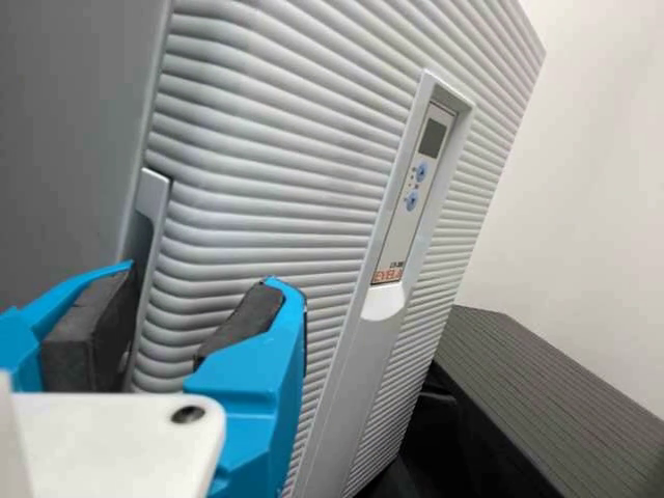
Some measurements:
The distance from the camera to the spot at x=459, y=150 comes out to 11.5 inches.
The z-distance from the camera to the spot at x=575, y=143 is 29.2 inches.
The spot at x=328, y=119 appears at a camera distance of 7.6 inches.
Of the spot at x=208, y=51 and the spot at x=128, y=140, the one with the larger depth is the spot at x=128, y=140.
